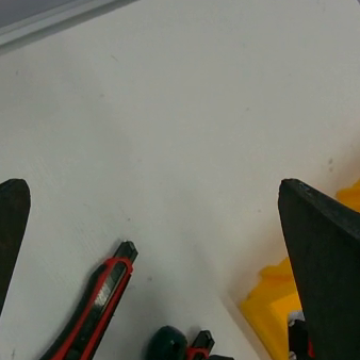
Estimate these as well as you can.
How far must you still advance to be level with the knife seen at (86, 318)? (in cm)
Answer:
2.8
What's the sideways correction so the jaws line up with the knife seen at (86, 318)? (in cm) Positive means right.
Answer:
-6.6
